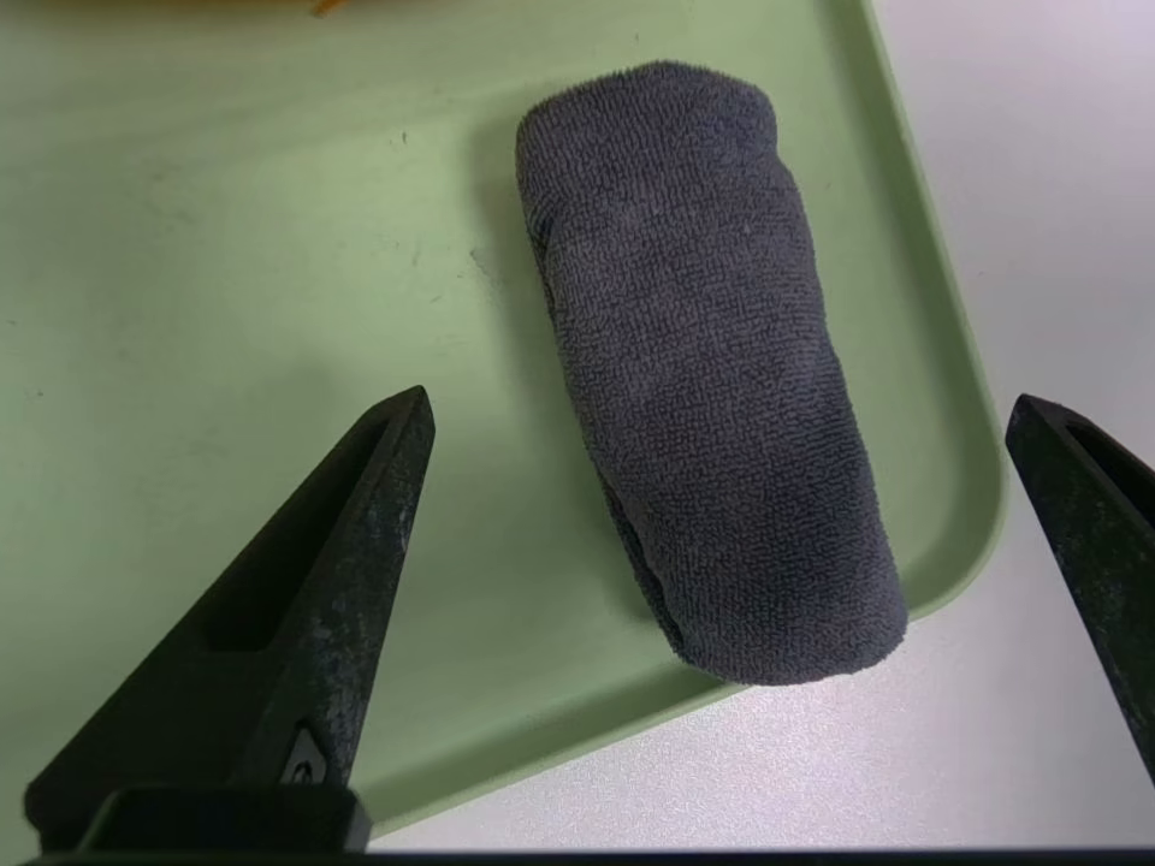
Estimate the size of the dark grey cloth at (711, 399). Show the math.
Real size ≈ 12.3 cm
Opposite edges: (627, 71), (784, 684)
Apparent size = √((784 − 627)² + (684 − 71)²) = 633 px
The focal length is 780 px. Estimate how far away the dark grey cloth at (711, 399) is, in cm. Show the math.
Depth = focal length × real size ÷ apparent size = 780 × 12.3 ÷ 633 = 15.2 cm
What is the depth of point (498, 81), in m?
0.182
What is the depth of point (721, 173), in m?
0.147
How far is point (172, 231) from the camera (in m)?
0.168
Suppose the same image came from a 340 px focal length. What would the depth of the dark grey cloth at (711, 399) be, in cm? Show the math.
Depth = focal length × real size ÷ apparent size = 340 × 12.3 ÷ 633 = 6.6 cm
